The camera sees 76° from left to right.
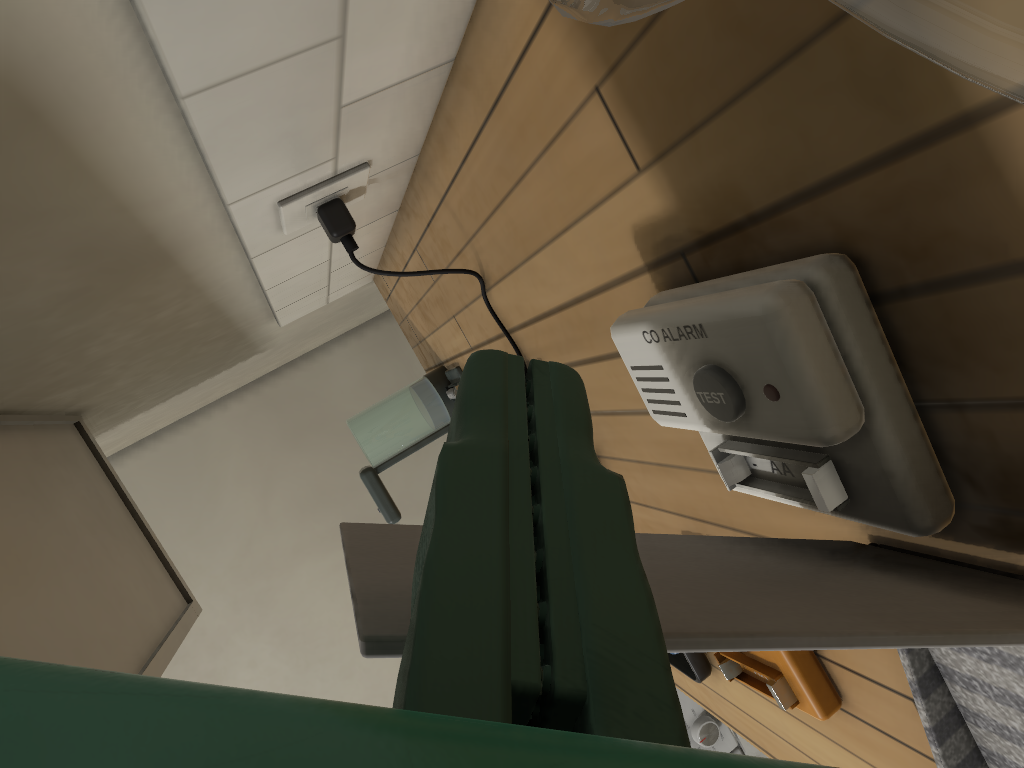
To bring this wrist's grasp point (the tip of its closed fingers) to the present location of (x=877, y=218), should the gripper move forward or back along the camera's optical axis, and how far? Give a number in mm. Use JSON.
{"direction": "forward", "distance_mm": 62}

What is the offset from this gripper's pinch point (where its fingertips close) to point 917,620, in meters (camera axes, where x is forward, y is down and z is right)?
(0.006, 0.060, 0.093)

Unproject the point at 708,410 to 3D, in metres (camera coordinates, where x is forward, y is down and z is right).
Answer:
(0.262, 0.011, 0.078)

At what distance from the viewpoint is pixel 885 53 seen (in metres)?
0.18

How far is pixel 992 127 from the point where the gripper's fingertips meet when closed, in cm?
13.6

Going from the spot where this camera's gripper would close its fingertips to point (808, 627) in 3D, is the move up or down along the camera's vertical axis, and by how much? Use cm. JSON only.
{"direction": "down", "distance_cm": 5.7}

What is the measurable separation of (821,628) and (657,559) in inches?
2.79

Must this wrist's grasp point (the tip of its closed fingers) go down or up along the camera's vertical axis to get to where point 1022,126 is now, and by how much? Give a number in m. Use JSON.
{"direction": "up", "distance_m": 0.057}

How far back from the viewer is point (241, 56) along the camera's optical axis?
0.28 m

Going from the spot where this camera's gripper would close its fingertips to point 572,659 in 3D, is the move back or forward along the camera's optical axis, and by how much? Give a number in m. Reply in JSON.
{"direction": "back", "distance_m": 0.078}

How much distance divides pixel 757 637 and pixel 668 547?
101 millimetres

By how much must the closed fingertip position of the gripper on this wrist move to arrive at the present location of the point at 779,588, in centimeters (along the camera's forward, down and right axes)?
(3.0, 6.0, 7.1)

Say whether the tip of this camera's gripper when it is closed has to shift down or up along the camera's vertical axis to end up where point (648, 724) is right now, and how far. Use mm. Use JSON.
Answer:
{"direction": "down", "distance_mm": 38}

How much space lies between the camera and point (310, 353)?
5.538 ft

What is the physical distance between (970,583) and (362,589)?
0.618ft

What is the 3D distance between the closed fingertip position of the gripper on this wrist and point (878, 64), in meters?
0.14

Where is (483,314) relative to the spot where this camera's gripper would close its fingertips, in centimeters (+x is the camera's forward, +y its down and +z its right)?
(47.9, -6.0, -2.7)

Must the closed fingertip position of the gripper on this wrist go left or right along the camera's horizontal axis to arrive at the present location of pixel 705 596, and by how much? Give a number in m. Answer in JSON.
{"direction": "right", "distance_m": 0.047}

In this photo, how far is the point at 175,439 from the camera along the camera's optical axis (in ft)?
5.22

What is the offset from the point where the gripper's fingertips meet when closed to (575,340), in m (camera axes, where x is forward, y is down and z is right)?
(0.320, -0.025, 0.045)
